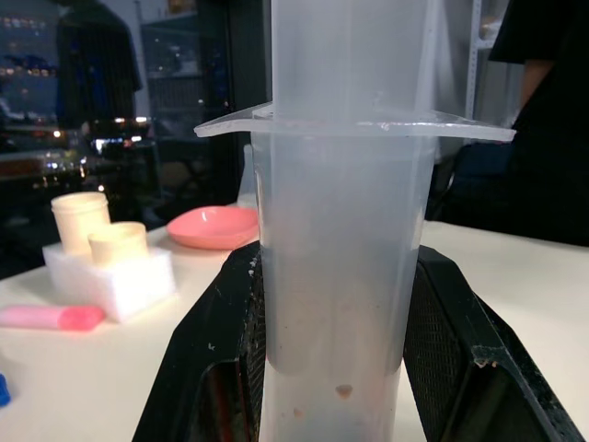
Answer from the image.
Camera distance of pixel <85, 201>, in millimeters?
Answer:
About 439mm.
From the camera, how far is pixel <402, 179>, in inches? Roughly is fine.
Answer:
About 3in.
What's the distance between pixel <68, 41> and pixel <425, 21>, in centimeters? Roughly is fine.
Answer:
About 102cm.
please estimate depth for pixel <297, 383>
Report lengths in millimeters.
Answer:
About 83mm.
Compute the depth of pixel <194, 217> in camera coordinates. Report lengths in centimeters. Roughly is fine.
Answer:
About 67cm.
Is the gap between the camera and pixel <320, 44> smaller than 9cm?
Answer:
Yep.
